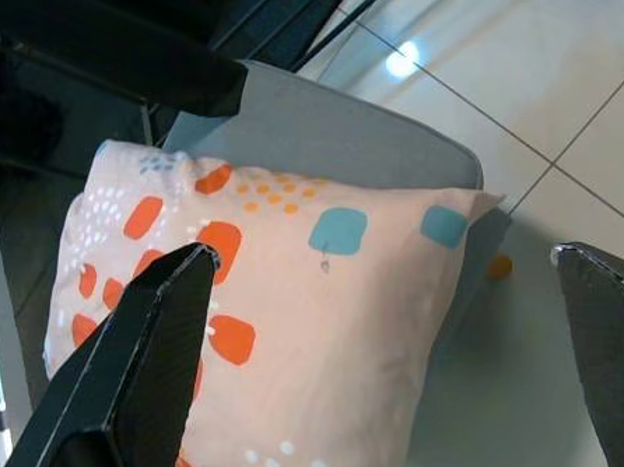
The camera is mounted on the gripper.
By how much does the camera's distance to the spot at pixel x=322, y=302 exceed its distance to the spot at pixel x=147, y=311 (millimetres)? -> 414 millimetres
Do you think the pillow at pixel x=242, y=344 or the spot at pixel x=430, y=95 is closer to the camera? -> the pillow at pixel x=242, y=344
Which is nearer in depth, the spot at pixel x=427, y=315 or the spot at pixel x=305, y=84? -> the spot at pixel x=427, y=315
At what distance from the camera does the spot at pixel x=445, y=51 appear (millimetres)? -> 1112 millimetres
